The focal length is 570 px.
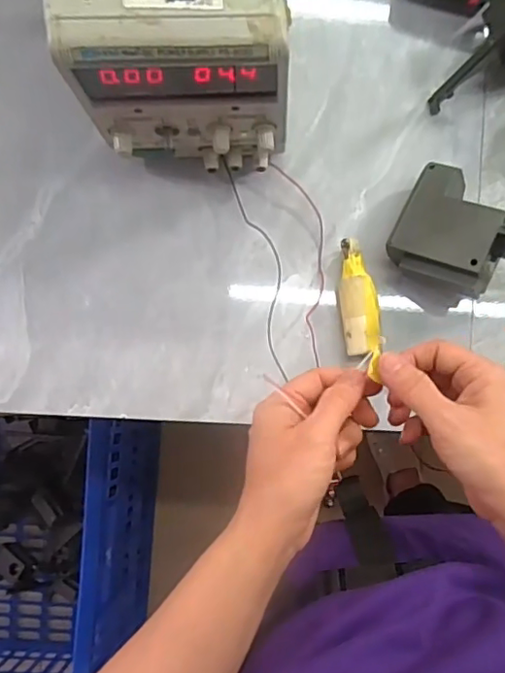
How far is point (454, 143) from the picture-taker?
0.473 m

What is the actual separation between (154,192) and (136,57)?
0.489 ft

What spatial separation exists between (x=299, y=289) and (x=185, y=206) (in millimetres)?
111

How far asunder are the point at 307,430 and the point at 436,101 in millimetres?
311

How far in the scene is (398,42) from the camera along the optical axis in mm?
486

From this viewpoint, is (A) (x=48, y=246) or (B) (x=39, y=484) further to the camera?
(B) (x=39, y=484)

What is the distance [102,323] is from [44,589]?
97.3cm

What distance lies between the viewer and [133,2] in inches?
13.07

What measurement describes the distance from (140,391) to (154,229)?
0.128 meters

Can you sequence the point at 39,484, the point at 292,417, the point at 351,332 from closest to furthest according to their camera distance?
1. the point at 292,417
2. the point at 351,332
3. the point at 39,484

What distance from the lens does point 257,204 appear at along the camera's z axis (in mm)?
471

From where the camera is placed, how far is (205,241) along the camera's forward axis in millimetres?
473

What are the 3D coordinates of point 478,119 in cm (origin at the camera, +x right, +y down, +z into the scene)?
(18.6, -17.3, 47.4)

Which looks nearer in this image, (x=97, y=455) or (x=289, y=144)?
(x=289, y=144)

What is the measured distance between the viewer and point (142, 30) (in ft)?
1.085

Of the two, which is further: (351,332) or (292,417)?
(351,332)

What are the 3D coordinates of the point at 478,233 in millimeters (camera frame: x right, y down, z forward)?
(161, -71, 401)

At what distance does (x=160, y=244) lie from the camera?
0.476 m

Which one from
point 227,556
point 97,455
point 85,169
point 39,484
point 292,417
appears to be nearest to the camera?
point 227,556

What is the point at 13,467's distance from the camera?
1226mm

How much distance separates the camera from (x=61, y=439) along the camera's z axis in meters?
1.158

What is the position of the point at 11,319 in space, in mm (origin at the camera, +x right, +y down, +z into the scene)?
(-185, -9, 475)

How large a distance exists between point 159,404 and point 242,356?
75 millimetres
